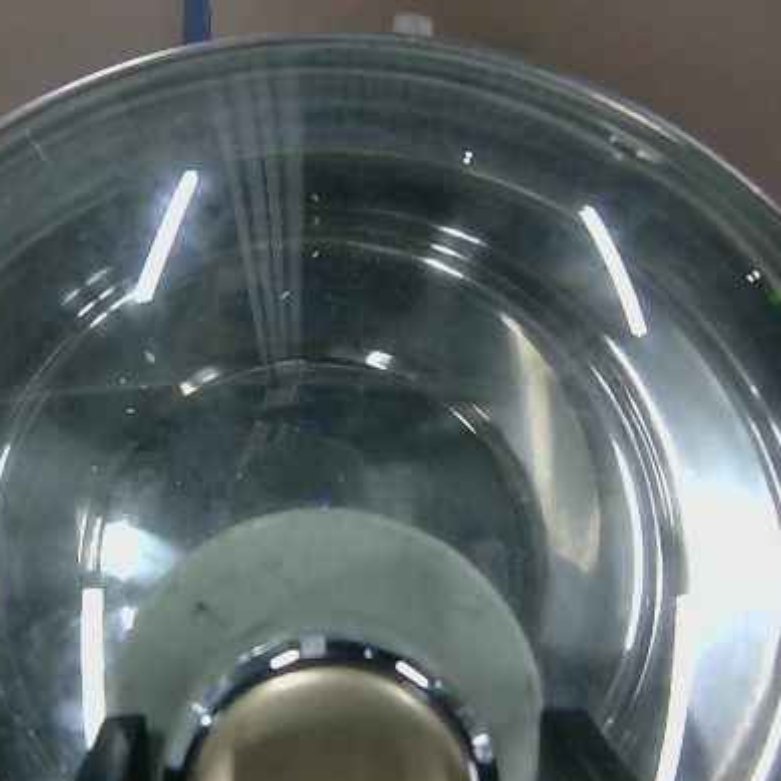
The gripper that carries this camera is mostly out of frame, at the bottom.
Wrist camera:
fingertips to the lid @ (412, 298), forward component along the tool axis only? 7.8 centimetres.
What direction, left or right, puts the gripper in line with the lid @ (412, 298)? Right.
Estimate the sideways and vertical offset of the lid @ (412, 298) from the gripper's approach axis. Right 2.3 centimetres, then up 8.2 centimetres.
